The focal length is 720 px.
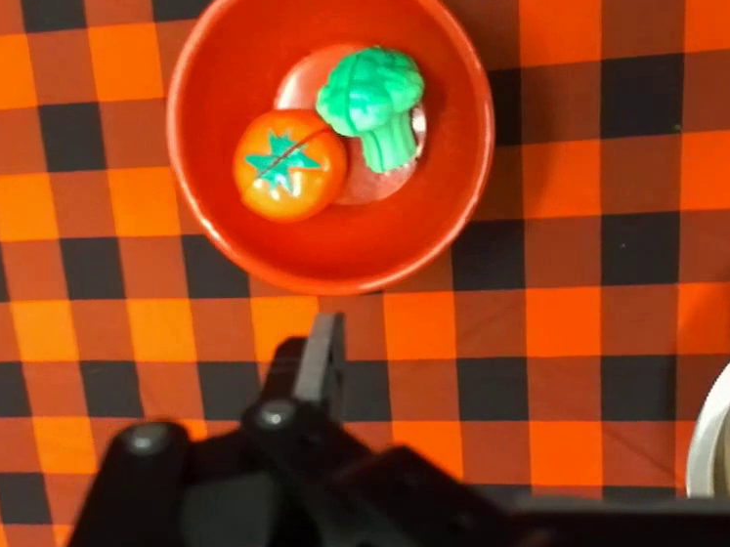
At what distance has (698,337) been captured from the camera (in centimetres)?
38.2

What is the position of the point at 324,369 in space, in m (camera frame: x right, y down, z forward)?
(-0.007, 0.018, 0.132)

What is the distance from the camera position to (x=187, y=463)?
106 mm

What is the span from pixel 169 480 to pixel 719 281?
0.348 m

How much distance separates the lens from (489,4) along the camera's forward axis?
370 mm

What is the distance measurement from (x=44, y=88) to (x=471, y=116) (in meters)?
0.267

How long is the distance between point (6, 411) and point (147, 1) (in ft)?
0.943

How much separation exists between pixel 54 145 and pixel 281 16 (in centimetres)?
17.2

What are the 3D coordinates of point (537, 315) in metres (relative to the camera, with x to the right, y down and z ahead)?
(0.098, 0.023, 0.400)

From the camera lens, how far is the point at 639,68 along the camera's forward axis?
359 millimetres

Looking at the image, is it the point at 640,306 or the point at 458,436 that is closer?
the point at 640,306

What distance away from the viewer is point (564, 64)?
1.205 ft

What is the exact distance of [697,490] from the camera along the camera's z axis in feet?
1.067

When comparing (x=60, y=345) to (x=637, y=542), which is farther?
(x=60, y=345)

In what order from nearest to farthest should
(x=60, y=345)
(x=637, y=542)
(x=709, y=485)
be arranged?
1. (x=637, y=542)
2. (x=709, y=485)
3. (x=60, y=345)

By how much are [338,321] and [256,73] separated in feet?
0.950

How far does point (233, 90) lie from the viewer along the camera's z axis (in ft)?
1.335

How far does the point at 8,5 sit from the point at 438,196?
0.285m

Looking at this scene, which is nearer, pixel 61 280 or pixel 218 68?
pixel 218 68

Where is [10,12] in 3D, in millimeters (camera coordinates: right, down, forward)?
(-211, -157, 439)

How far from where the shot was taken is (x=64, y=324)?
47.4 cm

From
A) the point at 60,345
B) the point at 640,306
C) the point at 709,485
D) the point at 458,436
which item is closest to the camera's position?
the point at 709,485

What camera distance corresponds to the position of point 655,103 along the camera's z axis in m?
0.361
